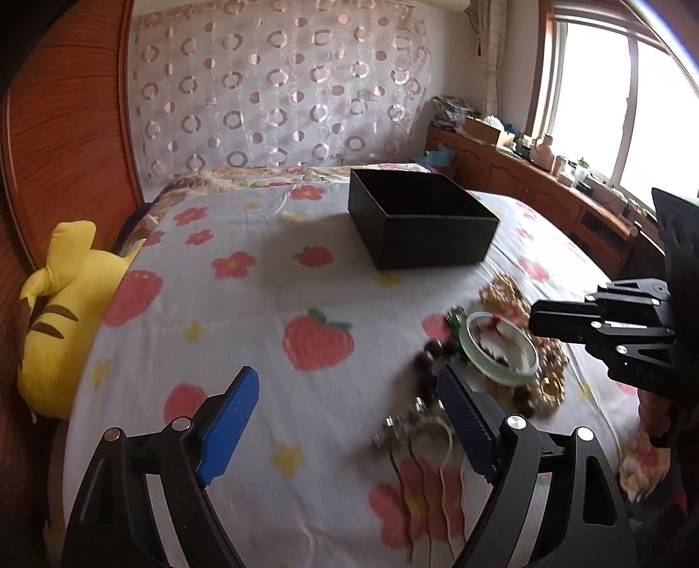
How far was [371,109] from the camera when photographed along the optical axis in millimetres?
1722

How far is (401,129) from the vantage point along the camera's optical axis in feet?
6.172

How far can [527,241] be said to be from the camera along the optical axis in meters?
0.338

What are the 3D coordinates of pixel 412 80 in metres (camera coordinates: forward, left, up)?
(1.587, -0.508, 1.730)

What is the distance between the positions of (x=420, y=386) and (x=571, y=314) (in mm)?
113

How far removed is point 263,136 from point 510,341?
2071 mm

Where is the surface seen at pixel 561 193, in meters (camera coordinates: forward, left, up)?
(1.011, -1.120, 0.546)

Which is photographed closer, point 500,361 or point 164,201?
point 500,361

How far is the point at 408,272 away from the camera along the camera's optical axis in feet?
0.811

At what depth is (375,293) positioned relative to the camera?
8.75 inches

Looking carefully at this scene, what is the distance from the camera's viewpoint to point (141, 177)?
1482 mm

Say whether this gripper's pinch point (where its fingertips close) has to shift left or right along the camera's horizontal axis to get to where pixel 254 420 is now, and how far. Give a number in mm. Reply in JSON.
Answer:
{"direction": "left", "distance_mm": 54}

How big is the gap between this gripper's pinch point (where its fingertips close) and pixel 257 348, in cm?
7.5

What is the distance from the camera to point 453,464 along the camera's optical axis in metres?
0.123

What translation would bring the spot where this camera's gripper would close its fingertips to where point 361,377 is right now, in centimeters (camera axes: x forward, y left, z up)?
(3.4, -0.8, -1.6)

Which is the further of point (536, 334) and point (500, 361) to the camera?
point (500, 361)

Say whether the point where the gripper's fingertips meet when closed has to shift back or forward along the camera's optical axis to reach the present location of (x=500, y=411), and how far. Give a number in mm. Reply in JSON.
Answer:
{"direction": "back", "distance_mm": 54}

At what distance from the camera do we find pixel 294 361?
169 millimetres

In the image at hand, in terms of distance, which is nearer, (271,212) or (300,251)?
(300,251)

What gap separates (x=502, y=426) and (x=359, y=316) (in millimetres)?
144

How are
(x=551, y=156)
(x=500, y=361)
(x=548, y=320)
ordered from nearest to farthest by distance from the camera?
1. (x=548, y=320)
2. (x=500, y=361)
3. (x=551, y=156)

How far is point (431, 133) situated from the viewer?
1921 mm

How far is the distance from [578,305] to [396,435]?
0.486ft

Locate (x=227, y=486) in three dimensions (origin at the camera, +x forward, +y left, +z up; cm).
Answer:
(10.5, 6.4, -9.9)

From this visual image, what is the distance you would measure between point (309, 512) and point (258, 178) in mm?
1314

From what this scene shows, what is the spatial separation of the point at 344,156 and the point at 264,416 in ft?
7.207

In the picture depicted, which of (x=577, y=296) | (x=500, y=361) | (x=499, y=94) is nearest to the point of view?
(x=500, y=361)
